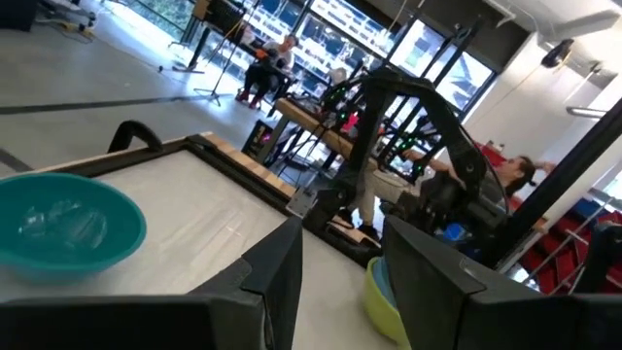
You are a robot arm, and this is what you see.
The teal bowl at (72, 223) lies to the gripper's left.
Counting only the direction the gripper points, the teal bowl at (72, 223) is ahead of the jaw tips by 24 cm.
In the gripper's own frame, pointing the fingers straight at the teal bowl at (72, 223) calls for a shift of 31 cm left and 13 cm down.
